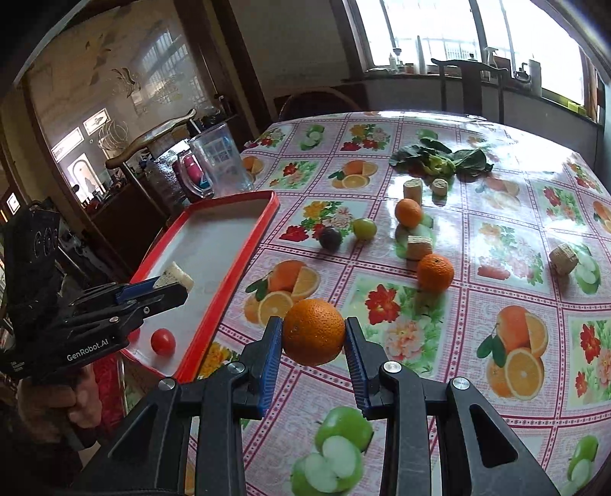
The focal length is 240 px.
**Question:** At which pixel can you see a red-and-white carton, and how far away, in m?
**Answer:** no red-and-white carton in view

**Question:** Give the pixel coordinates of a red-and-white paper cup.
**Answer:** can't see any red-and-white paper cup

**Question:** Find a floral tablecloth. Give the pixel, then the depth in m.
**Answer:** [382, 301], 0.21 m

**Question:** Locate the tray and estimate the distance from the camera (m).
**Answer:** [214, 237], 0.36 m

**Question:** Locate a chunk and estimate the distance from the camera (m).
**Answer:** [174, 276], 0.17 m

